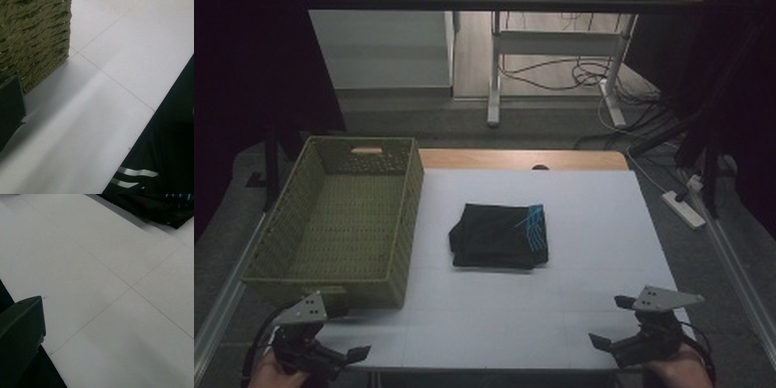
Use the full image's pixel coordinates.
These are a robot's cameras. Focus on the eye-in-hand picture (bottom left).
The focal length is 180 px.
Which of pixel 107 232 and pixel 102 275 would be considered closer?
pixel 102 275

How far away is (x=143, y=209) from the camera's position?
235 mm

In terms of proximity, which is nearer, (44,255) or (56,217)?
(44,255)

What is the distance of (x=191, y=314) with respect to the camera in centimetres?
16.4

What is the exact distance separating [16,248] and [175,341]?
0.25 meters

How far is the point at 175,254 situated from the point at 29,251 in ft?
0.66

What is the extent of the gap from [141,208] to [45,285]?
0.17m

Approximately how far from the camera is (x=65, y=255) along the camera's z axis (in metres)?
0.24

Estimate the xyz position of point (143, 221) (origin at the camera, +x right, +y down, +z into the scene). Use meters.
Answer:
(0.068, -0.101, 0.250)

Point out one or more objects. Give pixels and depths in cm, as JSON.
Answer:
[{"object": "garment", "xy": [160, 206], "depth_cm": 22.5}]

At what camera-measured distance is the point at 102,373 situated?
154 mm

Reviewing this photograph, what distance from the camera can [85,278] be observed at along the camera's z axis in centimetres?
21.5

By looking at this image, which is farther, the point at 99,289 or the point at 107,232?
the point at 107,232

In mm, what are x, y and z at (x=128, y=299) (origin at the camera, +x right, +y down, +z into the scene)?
(34, 9, 187)

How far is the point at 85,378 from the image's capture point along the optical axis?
0.507 feet

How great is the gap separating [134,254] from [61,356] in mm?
145

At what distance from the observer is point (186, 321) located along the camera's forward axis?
0.530 ft

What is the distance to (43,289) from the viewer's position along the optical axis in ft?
0.72
